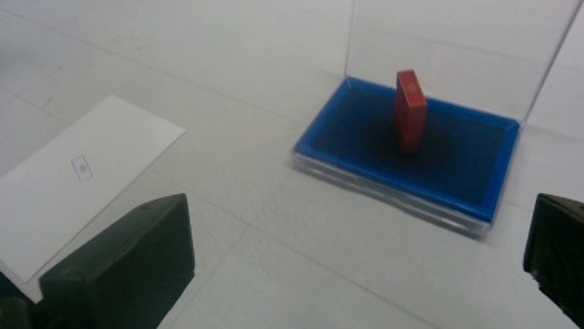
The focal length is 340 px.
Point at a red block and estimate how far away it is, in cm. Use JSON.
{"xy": [410, 98], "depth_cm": 19.7}
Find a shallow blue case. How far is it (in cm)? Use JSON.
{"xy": [442, 184], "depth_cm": 20.7}
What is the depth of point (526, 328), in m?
0.171
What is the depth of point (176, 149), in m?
0.268
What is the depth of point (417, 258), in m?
0.198
